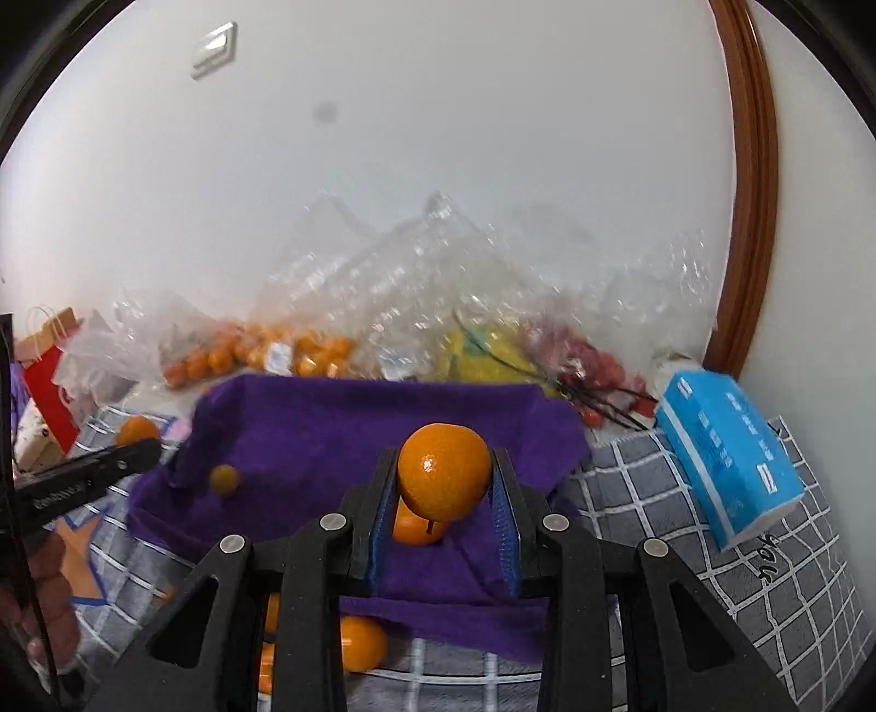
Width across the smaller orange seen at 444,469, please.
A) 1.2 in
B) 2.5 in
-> A
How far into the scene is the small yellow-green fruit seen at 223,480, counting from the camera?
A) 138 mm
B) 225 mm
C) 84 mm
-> B
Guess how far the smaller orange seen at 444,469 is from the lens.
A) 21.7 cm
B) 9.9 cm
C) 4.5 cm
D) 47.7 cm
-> B
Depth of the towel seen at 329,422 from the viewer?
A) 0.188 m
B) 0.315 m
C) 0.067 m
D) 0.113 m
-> B
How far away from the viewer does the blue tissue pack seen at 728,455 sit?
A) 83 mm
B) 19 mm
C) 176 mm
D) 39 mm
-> C
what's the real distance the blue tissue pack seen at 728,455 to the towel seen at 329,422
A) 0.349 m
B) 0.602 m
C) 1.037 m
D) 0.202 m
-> A
